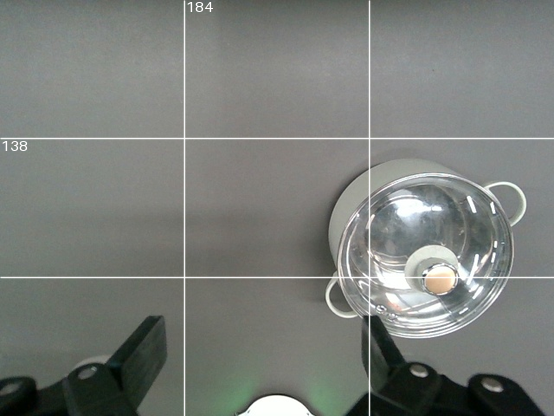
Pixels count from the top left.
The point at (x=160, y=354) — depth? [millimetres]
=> 145mm.
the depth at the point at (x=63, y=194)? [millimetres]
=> 600mm.
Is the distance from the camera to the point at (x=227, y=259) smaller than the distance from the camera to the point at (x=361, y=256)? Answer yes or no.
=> No.
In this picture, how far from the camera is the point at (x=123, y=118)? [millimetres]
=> 557mm.
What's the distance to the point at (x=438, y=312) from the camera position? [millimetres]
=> 496mm.
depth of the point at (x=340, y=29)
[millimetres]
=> 506mm.
